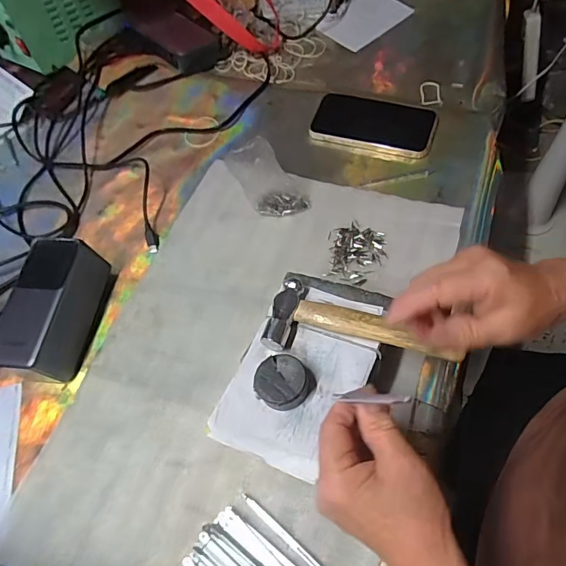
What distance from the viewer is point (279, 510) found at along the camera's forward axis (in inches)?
13.37

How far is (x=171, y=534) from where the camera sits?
34.5cm

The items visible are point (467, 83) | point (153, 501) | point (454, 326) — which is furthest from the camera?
point (467, 83)

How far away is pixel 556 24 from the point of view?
111.9 cm

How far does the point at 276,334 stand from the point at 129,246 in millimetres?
250

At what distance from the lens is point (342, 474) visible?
0.23 m

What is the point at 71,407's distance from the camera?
0.42 meters

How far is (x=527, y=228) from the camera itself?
929 mm

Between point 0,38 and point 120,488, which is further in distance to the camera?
point 0,38

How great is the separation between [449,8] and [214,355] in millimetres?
624

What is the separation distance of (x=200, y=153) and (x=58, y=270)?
22.4 centimetres

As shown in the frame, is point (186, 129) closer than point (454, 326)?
No

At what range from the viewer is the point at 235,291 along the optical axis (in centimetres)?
45.4

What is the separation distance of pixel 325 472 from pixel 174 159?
447mm

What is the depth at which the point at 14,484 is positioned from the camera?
396 millimetres

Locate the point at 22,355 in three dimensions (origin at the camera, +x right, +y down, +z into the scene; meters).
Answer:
(-0.215, 0.066, 0.402)

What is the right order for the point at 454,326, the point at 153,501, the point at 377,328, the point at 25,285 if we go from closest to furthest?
the point at 454,326
the point at 377,328
the point at 153,501
the point at 25,285

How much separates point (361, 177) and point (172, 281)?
0.799 ft

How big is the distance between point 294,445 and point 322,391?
0.149ft

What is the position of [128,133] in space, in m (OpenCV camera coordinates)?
(-0.185, -0.181, 0.605)

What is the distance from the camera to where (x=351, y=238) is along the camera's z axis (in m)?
0.46

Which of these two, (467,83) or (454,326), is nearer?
(454,326)

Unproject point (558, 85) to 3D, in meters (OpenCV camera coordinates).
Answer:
(0.743, -0.523, 1.108)
